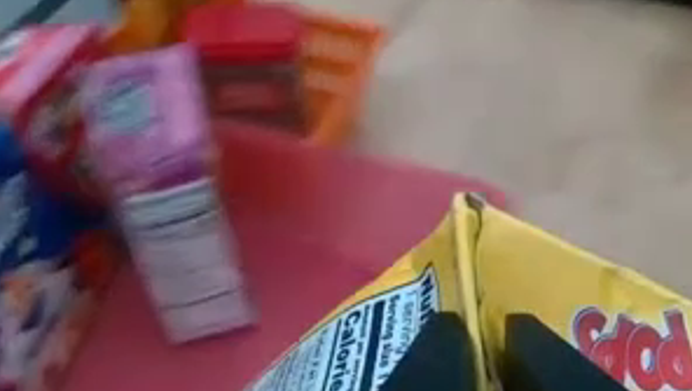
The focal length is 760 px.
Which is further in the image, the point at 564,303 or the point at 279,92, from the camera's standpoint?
the point at 279,92

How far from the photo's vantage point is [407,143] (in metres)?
0.470

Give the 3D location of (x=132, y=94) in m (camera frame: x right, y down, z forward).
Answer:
(-0.084, -0.040, 0.310)

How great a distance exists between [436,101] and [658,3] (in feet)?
0.709

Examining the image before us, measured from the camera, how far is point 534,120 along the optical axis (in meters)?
0.482

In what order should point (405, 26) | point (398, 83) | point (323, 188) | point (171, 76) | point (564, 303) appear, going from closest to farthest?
point (564, 303)
point (171, 76)
point (323, 188)
point (398, 83)
point (405, 26)

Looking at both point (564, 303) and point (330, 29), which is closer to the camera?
point (564, 303)

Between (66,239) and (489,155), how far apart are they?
0.244m

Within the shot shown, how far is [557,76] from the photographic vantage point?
512mm

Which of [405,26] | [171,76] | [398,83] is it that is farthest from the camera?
[405,26]

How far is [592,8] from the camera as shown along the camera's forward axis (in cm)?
56.7

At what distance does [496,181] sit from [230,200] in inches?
6.11

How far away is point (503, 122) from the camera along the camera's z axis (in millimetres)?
481

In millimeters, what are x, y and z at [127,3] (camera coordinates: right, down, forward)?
(-120, -106, 434)

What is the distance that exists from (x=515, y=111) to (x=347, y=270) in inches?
6.59

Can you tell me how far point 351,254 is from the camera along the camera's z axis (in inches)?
16.17

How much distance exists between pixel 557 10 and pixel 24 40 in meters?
0.382

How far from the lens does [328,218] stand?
40.6cm

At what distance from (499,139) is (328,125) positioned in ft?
0.398

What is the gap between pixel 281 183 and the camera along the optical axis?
1.314ft

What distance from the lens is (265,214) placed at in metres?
0.420

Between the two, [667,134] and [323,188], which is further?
[667,134]

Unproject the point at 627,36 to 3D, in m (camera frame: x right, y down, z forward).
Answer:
(0.208, -0.117, 0.542)
